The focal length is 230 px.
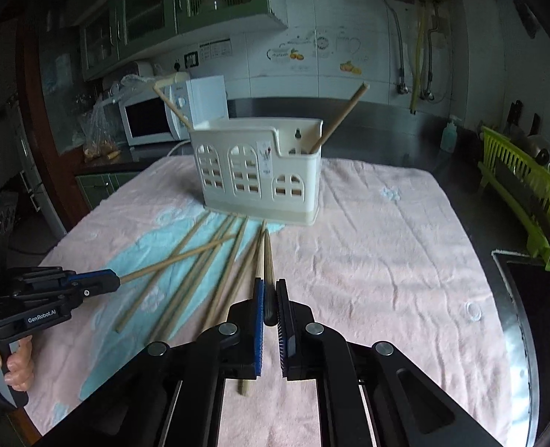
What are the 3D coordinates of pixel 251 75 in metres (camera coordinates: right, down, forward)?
(-0.106, -0.713, 0.924)

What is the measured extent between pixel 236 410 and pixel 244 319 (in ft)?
0.443

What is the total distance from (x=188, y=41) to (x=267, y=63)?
0.407 meters

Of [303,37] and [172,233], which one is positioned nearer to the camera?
[172,233]

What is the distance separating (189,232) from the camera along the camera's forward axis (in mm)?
332

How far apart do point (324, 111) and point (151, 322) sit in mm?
1031

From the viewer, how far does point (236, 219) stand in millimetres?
352

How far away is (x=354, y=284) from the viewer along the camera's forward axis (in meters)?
0.242

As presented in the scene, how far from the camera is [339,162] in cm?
51.3

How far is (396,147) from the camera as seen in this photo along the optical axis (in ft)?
2.257

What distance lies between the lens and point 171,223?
355 millimetres

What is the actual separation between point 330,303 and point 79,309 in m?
0.330

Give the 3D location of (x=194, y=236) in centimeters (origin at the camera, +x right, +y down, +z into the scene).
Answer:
(-12.0, 1.9, 32.7)

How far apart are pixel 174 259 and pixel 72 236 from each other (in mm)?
298

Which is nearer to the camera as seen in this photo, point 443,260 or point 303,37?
point 443,260

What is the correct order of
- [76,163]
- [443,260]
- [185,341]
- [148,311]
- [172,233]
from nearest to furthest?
[185,341]
[148,311]
[443,260]
[172,233]
[76,163]

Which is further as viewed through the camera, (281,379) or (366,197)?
(366,197)

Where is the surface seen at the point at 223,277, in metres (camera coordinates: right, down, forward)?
(-0.062, 0.064, 0.263)

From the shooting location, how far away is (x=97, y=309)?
21.6cm

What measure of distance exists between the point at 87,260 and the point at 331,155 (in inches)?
24.09

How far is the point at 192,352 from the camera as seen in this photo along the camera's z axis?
0.058 metres

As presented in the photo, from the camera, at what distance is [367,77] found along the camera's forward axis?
31.61 inches

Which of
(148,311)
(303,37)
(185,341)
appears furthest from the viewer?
(303,37)
